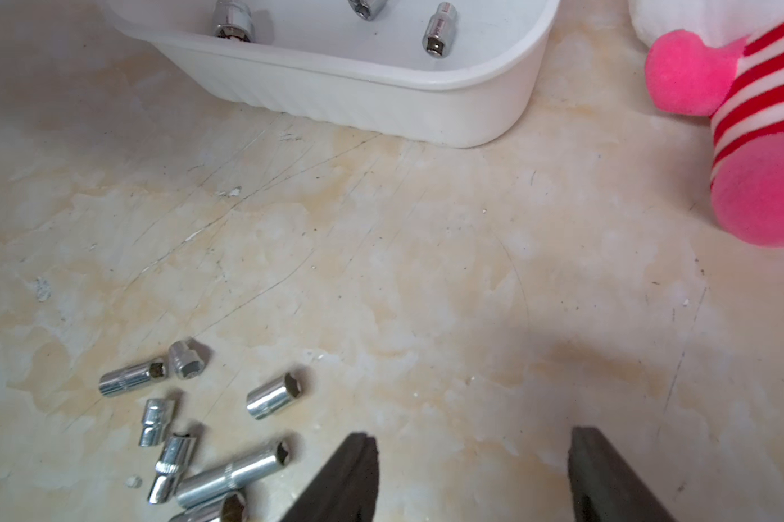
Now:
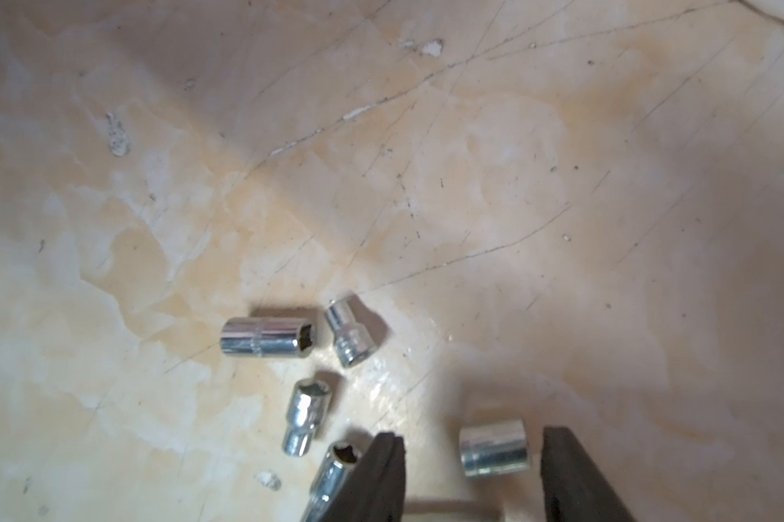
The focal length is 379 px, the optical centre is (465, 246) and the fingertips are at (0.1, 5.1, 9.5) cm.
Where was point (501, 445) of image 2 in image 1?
[277, 390]
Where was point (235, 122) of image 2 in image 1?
[120, 260]
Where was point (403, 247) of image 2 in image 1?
[221, 300]
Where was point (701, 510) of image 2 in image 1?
[406, 398]
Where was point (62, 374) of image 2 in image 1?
out of view
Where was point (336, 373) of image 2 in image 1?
[181, 391]
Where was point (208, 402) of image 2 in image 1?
[91, 441]
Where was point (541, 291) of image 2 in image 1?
[302, 300]
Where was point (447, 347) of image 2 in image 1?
[249, 351]
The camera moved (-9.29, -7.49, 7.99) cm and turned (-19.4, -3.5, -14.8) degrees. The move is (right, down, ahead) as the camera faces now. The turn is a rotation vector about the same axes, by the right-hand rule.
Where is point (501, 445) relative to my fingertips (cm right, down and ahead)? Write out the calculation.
Same point in image 1: (277, 390)
Lens distortion: small
With the camera's turn undone = (277, 390) rotated by (19.4, 3.5, 14.8) degrees = (300, 210)
Shift in y = 210 - 445 = -235 px
Pixels from centre = 210 - 246 = -36 px
Depth = (focal length * move down - pixels from centre * move ahead) / shift = (379 * (-7.49) - (-36) * 7.99) / (-235) = (-2838.71 - (-287.64)) / (-235) = -2551.07 / (-235) = 10.9 cm
Right of the camera ≈ 1.0 cm
Down from the camera ≈ 5.4 cm
Offset = (right, down, depth) - fingertips = (1.0, 5.4, 10.9) - (0.1, 5.1, 9.5) = (0.9, 0.3, 1.4) cm
Between the fingers? maybe
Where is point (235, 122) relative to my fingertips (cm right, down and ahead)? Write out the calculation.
Same point in image 1: (120, 260)
Lens distortion: small, but non-square pixels can throw off triangulation
Estimated depth ≈ 13.3 cm
Right of the camera ≈ -8.1 cm
Down from the camera ≈ -4.1 cm
Offset = (right, down, depth) - fingertips = (-8.1, -4.1, 13.3) - (0.1, 5.1, 9.5) = (-8.2, -9.2, 3.8) cm
Between the fingers? no
